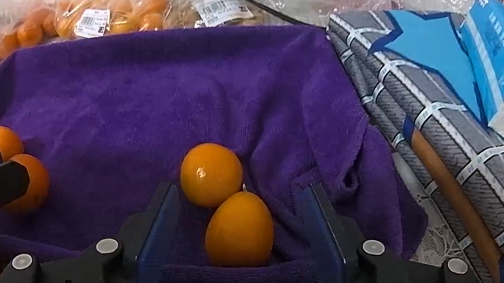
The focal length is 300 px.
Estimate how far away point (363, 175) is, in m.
0.145
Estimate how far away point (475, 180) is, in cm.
11.8
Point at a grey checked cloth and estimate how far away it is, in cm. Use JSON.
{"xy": [476, 148], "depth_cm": 12.6}
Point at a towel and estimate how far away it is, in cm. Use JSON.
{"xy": [138, 99], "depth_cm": 23.6}
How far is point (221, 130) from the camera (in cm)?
20.4
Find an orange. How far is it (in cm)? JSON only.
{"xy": [240, 230], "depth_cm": 12.5}
